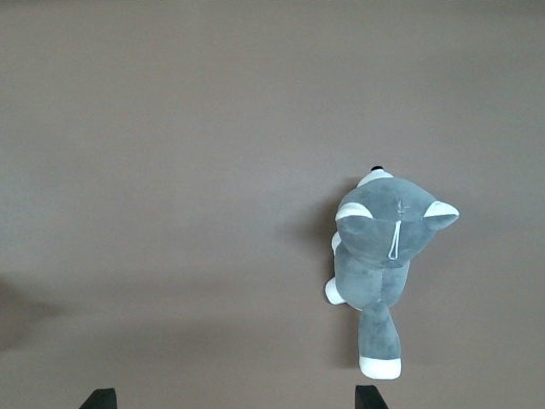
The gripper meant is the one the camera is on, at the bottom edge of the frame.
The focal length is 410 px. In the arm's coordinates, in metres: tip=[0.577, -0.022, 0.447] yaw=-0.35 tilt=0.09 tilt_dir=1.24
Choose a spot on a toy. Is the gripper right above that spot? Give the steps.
Toy: pixel (387, 218)
Going straight down, the gripper lands at: (254, 278)
Offset right in the image ≈ 0.154 m
Offset up in the image ≈ 0.084 m
Image right, in the arm's axes = (cos(yaw), sin(yaw)) = (cos(-0.35), sin(-0.35)) = (0.939, -0.343)
Image up, in the arm's axes = (-sin(yaw), cos(yaw)) = (0.343, 0.939)
Move = offset right * image right + offset up * image up = 0.154 * (0.939, -0.343) + 0.084 * (0.343, 0.939) = (0.173, 0.026) m
Target = tip + move = (0.577, -0.022) + (0.173, 0.026) = (0.750, 0.004) m
Length of the move = sqrt(0.173^2 + 0.026^2) = 0.175 m
Lined up (within 0.02 m)? 0.175 >= 0.02, so no
